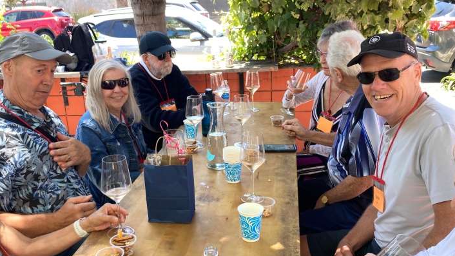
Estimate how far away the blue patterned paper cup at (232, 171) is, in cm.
248.2
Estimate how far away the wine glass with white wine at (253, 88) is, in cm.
388.5
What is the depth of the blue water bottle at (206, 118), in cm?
341.2
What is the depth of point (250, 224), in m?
1.860
